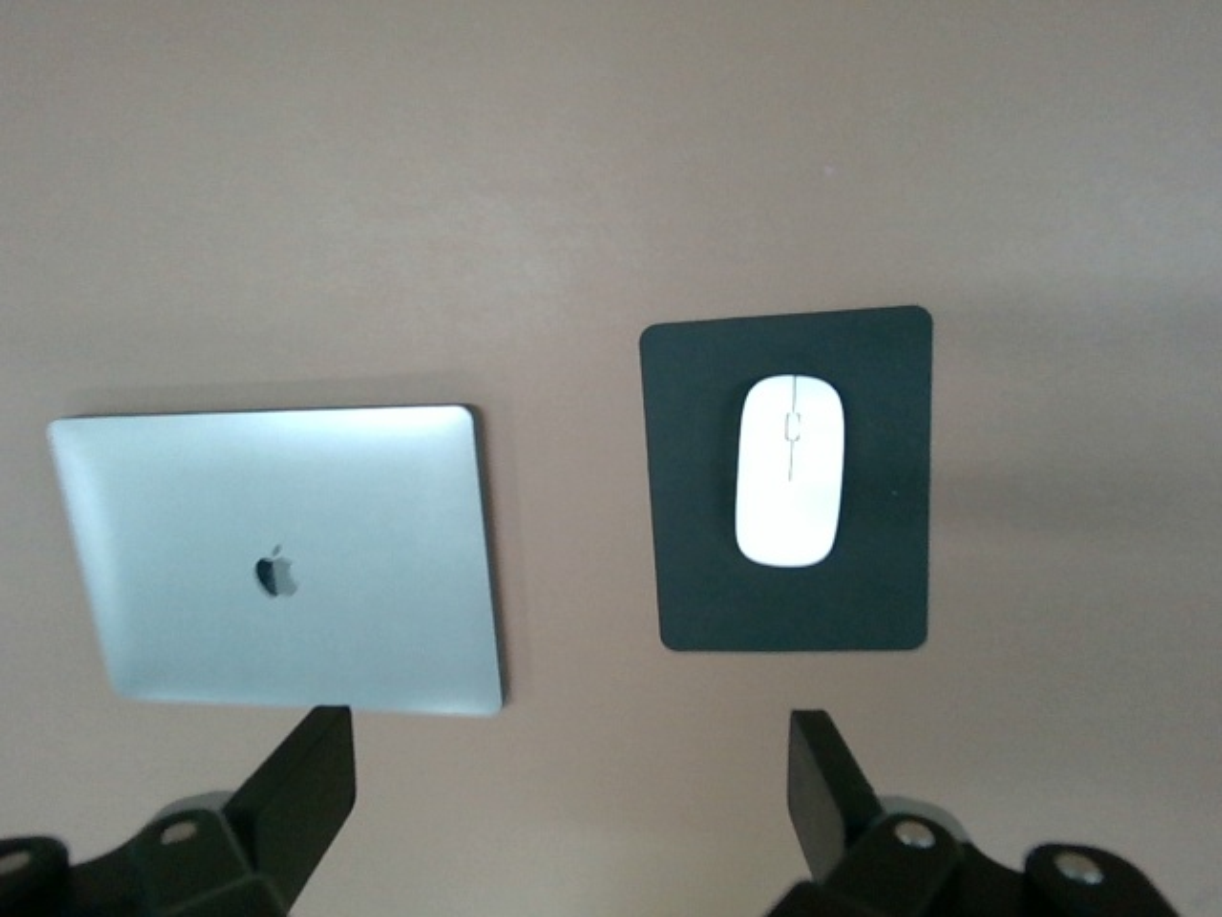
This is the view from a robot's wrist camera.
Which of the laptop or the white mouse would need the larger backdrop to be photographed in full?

The laptop.

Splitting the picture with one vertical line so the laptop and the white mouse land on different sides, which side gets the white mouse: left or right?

Right.

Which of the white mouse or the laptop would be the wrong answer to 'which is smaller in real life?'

The laptop.

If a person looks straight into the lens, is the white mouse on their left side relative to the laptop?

Yes.

